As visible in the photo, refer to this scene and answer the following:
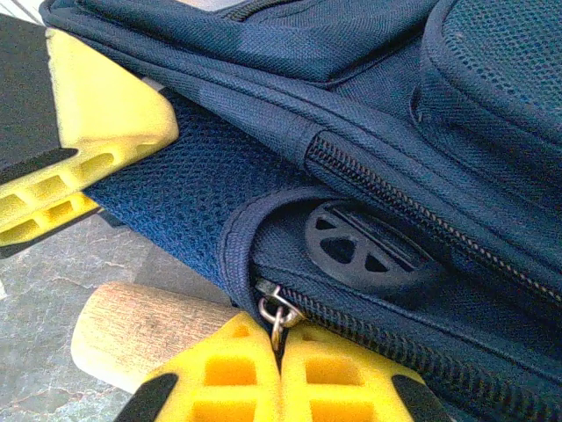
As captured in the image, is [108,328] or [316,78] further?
[108,328]

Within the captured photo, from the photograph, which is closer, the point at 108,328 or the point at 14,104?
the point at 14,104

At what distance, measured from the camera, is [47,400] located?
10.10 inches

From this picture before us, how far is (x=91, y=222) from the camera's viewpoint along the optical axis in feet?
1.068

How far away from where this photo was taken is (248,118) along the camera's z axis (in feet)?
0.341

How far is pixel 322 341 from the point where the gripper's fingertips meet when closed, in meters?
0.019

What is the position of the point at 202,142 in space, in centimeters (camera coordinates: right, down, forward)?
(-2.7, -2.1, 11.2)

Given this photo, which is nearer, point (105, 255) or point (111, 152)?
point (111, 152)

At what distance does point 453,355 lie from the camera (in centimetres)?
6.6

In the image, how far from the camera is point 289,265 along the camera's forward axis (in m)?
0.080

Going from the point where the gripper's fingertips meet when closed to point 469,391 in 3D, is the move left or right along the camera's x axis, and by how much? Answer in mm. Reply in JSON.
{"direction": "right", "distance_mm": 35}

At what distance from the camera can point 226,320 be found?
0.191 metres

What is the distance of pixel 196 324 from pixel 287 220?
0.131 meters

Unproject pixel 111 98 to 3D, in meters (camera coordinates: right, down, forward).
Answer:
(-0.049, -0.031, 0.095)

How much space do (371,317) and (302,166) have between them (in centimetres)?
4.4

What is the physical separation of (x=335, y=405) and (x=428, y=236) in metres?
0.046

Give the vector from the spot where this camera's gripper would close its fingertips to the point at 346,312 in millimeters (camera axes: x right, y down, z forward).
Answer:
(13, -13, -20)

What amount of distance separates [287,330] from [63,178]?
73 mm

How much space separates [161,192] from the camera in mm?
102

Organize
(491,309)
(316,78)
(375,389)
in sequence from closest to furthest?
(375,389)
(491,309)
(316,78)

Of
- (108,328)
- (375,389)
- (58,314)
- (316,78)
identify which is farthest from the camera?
(58,314)

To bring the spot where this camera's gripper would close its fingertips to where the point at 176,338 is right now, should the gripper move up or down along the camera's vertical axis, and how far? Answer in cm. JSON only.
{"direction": "down", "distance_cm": 3.9}

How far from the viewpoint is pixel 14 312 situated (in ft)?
1.029

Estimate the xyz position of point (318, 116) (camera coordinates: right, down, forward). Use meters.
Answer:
(0.009, -0.026, 0.096)

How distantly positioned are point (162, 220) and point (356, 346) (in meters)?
0.061

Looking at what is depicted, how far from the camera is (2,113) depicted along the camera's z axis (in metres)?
0.080

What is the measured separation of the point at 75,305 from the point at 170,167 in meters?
0.249
